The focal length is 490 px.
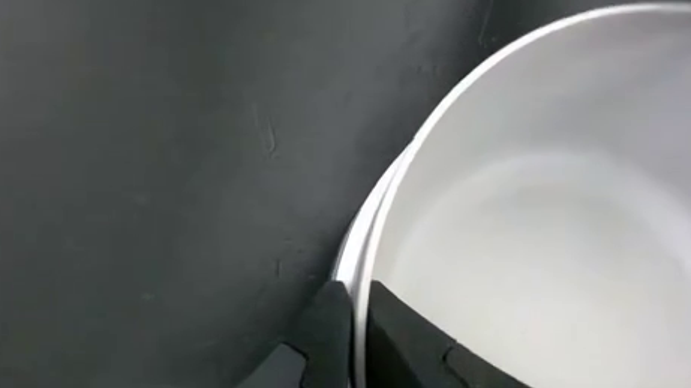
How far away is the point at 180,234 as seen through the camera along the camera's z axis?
0.216 meters

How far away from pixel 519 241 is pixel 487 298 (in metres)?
0.020

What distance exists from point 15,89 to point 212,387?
0.544 feet

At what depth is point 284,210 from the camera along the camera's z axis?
22.7 centimetres

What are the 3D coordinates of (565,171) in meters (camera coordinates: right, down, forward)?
(0.066, -0.007, 0.153)

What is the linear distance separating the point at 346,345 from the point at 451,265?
3.02 inches

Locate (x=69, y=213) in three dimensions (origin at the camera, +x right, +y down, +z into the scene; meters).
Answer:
(-0.125, 0.009, 0.209)

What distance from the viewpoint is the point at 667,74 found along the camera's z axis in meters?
0.140

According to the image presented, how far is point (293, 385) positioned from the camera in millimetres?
60

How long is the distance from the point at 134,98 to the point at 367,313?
187 mm

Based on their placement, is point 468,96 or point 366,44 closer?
point 468,96

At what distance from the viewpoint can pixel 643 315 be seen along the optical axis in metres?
0.151

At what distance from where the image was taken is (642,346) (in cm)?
15.0

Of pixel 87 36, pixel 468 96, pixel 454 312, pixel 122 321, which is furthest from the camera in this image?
pixel 87 36

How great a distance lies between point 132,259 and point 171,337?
1.53 inches

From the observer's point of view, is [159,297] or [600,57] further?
[159,297]

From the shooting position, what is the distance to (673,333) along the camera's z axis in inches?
5.95

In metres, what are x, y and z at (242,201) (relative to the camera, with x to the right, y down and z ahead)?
(-0.049, 0.004, 0.225)

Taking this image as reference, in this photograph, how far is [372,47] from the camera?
256 millimetres

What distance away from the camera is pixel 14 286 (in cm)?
19.7

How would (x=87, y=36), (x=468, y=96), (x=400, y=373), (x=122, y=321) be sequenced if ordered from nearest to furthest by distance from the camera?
1. (x=400, y=373)
2. (x=468, y=96)
3. (x=122, y=321)
4. (x=87, y=36)

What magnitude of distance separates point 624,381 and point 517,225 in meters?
0.056

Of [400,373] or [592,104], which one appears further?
[592,104]
